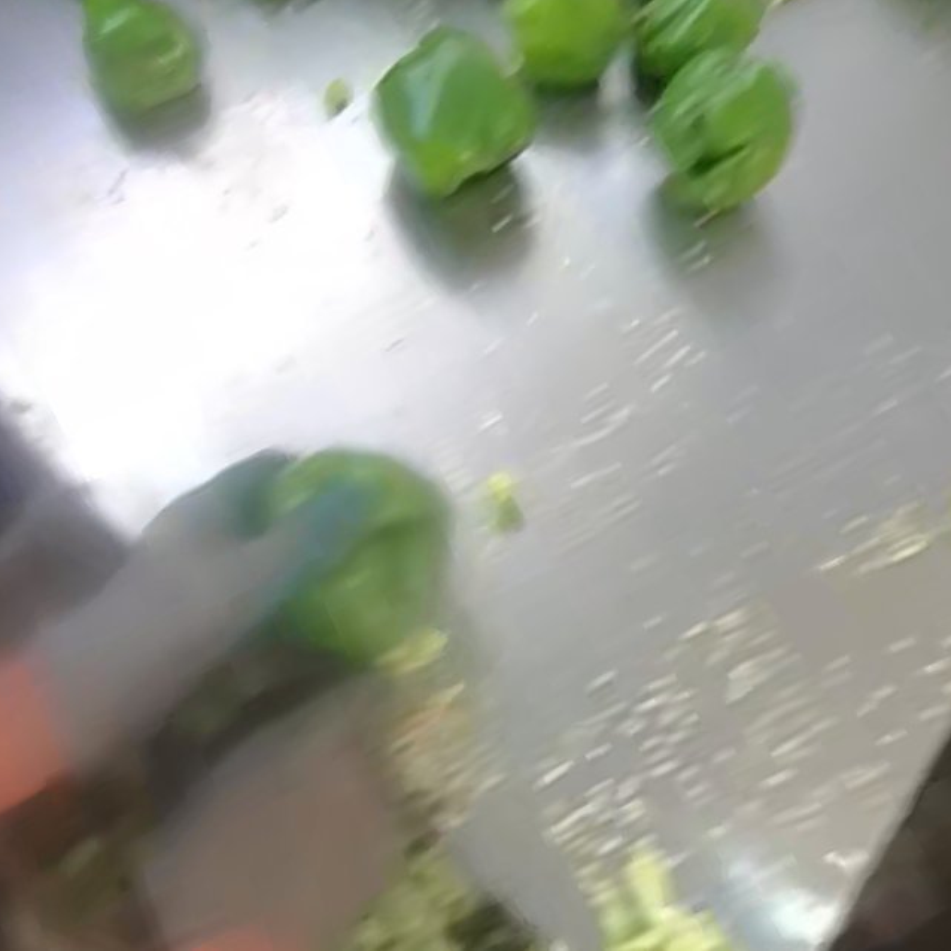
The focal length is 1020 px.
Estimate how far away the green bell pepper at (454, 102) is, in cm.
69.8
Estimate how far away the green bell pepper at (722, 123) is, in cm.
68.3
